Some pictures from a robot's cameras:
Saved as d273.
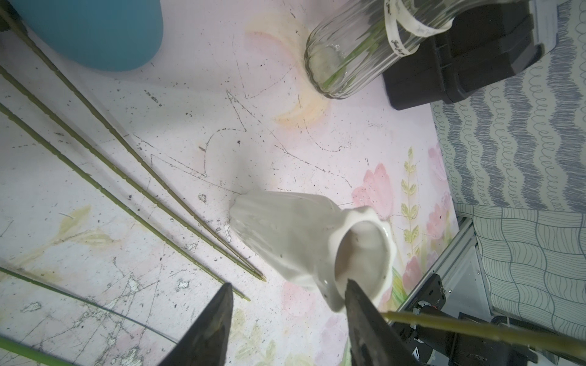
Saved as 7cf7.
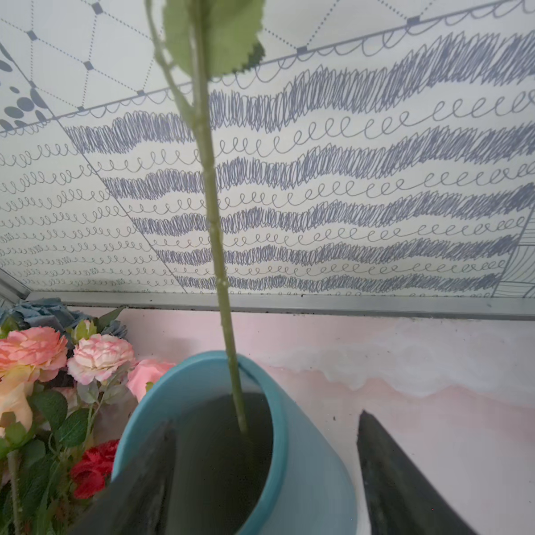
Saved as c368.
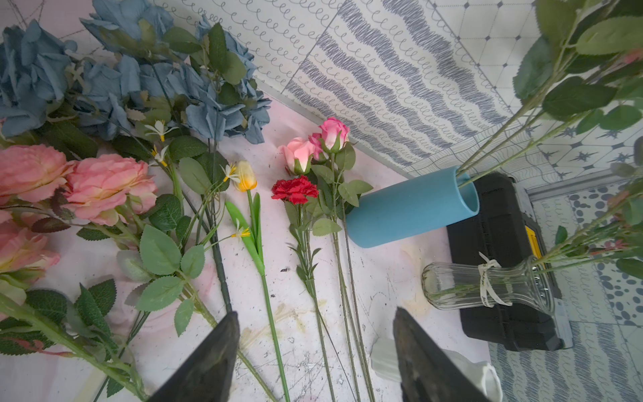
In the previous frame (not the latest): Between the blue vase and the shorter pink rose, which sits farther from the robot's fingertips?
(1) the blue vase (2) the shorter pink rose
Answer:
2
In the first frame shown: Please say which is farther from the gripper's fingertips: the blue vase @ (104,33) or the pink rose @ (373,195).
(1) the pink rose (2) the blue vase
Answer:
1
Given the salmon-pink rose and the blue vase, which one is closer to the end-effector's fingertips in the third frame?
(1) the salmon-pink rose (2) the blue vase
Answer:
1
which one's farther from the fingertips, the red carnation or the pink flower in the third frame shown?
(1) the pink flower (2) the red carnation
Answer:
1
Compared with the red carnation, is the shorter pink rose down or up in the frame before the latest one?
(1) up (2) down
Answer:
1
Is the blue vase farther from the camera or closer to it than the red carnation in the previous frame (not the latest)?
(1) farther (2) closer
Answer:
2
